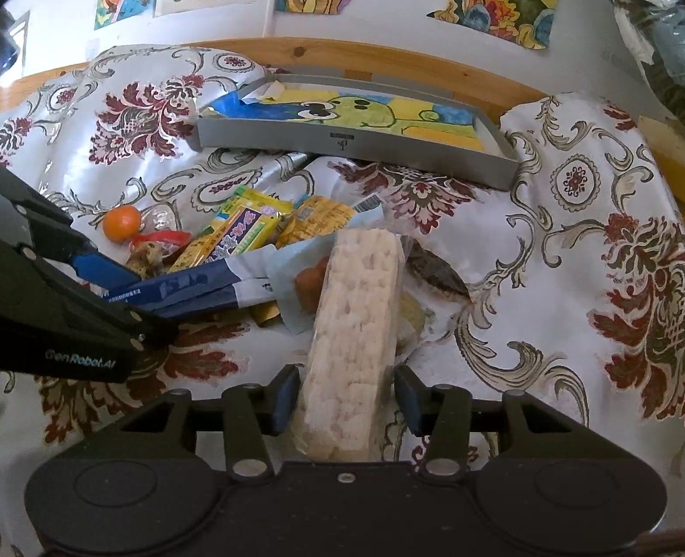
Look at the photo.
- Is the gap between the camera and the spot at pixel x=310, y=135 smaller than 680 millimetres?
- Yes.
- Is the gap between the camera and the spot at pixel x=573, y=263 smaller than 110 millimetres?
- No.
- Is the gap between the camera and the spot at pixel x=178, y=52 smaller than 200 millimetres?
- No.
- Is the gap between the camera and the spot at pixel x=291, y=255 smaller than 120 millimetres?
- No.
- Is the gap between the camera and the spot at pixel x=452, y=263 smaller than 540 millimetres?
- Yes.
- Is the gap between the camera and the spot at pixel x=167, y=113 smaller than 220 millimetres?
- No.
